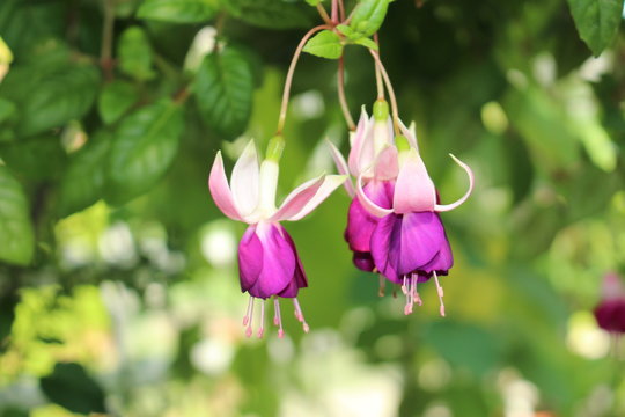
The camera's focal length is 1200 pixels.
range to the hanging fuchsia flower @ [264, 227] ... 384 mm.
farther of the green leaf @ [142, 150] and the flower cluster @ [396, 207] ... The green leaf.
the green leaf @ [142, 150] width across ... 23 mm.
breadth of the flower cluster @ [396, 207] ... 40 mm.
